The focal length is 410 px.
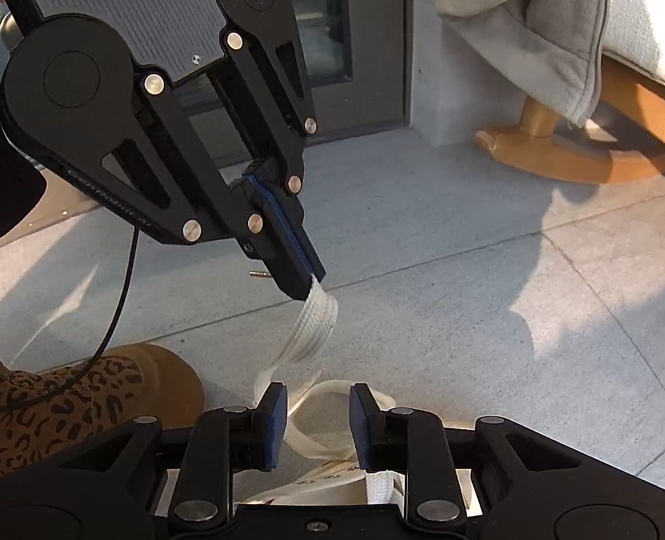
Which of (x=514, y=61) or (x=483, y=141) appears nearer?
(x=514, y=61)

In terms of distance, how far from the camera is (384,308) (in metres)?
0.405

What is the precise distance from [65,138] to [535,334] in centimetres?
40.4

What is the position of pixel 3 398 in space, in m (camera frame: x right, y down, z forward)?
(-0.236, 0.088, 0.215)

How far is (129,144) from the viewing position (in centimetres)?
10.5

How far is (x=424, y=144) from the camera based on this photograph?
0.625 meters

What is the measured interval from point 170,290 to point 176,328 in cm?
5.8

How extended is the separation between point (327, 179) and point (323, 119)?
118 millimetres

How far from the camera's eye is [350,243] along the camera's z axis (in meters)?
0.472

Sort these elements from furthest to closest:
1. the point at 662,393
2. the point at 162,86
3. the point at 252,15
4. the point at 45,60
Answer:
the point at 662,393
the point at 252,15
the point at 162,86
the point at 45,60

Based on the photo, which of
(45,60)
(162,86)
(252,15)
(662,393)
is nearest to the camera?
(45,60)

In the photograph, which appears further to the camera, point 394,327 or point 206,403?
point 394,327

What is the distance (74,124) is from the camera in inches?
3.55

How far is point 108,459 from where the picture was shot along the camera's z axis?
0.075m

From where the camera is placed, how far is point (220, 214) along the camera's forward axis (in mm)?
131

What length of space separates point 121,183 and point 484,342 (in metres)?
0.348

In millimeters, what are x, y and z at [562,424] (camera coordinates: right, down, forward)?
(204, 132, 303)

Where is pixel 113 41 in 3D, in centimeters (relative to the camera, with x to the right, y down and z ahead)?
(-6.3, -6.9, 9.5)

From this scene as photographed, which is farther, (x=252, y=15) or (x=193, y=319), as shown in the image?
(x=193, y=319)

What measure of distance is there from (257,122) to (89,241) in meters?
0.483

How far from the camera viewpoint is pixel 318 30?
521 mm

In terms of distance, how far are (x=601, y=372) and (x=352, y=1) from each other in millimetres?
550

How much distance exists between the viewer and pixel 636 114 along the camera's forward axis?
0.913 feet
